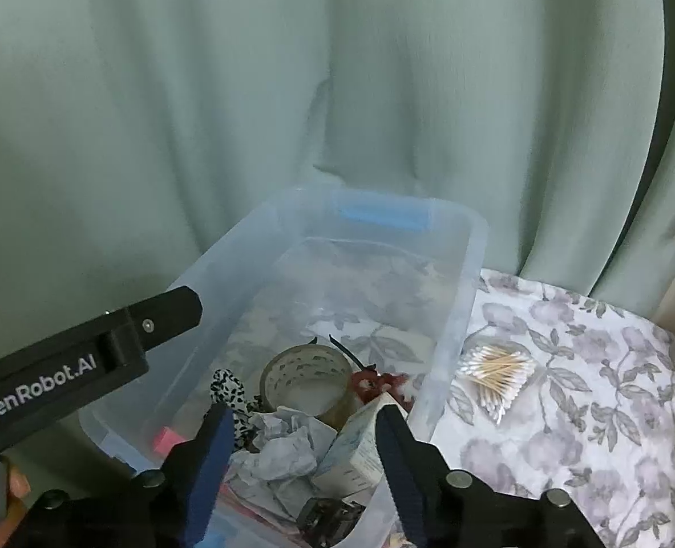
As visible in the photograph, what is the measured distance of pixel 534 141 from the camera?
0.336 m

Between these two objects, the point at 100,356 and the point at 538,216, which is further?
the point at 538,216

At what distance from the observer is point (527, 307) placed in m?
0.411

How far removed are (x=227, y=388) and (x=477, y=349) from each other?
9.80 inches

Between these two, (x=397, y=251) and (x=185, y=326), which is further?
(x=397, y=251)

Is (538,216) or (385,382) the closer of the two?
(385,382)

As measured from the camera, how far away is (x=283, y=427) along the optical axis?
0.230 m

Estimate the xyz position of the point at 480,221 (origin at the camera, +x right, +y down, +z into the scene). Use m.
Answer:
(0.119, -0.046, 0.275)

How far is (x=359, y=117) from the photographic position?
38.9cm

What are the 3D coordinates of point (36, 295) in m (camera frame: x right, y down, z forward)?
(-0.313, 0.011, 0.268)

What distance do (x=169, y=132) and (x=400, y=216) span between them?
29.2 centimetres

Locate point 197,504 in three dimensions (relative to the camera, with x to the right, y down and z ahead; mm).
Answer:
(-33, 56, 67)

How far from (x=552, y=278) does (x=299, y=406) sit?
1.182 feet

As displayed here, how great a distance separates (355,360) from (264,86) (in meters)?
0.323

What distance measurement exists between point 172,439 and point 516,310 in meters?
0.409

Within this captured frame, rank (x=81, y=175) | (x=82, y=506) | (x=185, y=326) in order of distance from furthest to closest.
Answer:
(x=81, y=175) → (x=185, y=326) → (x=82, y=506)

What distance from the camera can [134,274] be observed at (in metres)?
0.379

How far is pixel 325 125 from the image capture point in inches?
16.71

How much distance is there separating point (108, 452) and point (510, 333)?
41.3 cm

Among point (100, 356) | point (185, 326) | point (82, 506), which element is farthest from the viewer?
point (185, 326)

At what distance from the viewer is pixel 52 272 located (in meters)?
0.283

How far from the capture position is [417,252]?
340 mm

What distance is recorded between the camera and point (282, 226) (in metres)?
0.359
